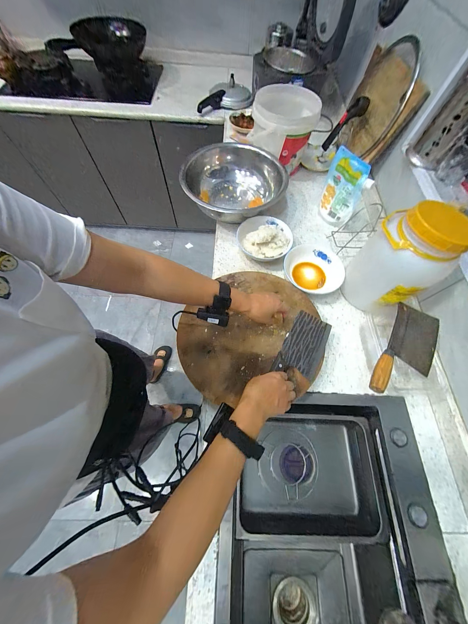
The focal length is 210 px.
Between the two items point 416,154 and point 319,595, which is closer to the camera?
point 319,595

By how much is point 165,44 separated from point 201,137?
0.631 m

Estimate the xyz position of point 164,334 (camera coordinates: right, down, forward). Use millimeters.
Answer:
(-459, 151, 1404)

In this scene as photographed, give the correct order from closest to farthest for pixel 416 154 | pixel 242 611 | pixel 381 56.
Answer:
pixel 242 611, pixel 416 154, pixel 381 56

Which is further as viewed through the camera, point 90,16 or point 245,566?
point 90,16

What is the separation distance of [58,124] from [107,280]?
132.3cm

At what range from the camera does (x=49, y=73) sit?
106.6cm

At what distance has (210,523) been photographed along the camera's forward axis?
260mm

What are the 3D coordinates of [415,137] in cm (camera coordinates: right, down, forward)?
(55.0, -52.8, 64.3)

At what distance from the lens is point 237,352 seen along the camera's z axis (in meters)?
0.522

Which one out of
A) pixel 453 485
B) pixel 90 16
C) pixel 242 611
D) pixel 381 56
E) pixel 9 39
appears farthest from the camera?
pixel 9 39

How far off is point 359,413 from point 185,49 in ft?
6.219

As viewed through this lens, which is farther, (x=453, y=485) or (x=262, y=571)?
(x=262, y=571)

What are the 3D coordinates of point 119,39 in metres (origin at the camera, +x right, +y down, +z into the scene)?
(-0.538, -1.281, 1.001)

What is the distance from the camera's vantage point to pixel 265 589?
56.7cm

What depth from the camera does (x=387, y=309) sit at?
58.8 cm

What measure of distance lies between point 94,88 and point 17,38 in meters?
0.362

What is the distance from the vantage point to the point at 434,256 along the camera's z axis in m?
0.440

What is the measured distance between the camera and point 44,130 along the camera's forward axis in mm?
1071

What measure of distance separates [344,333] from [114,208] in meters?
1.612

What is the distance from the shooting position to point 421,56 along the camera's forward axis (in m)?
0.604

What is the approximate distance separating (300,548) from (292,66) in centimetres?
186.1

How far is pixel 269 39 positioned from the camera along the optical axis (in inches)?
38.91
